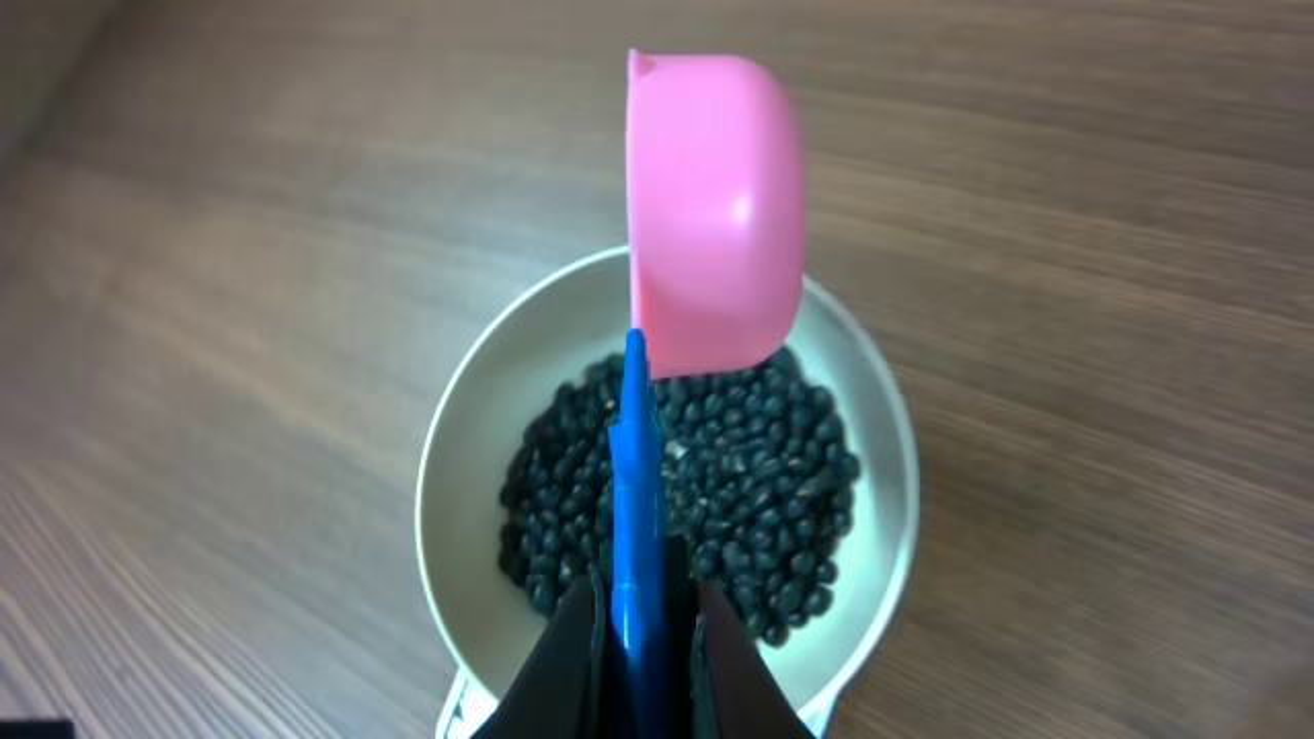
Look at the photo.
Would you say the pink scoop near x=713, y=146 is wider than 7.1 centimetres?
no

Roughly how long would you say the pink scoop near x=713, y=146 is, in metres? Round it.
My estimate is 0.07 metres.

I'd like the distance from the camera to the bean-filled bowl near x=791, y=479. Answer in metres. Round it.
Somewhere near 0.24 metres.

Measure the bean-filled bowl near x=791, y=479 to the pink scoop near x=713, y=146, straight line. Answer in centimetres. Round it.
Close to 15 centimetres.

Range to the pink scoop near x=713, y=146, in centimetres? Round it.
The pink scoop near x=713, y=146 sits about 13 centimetres away.

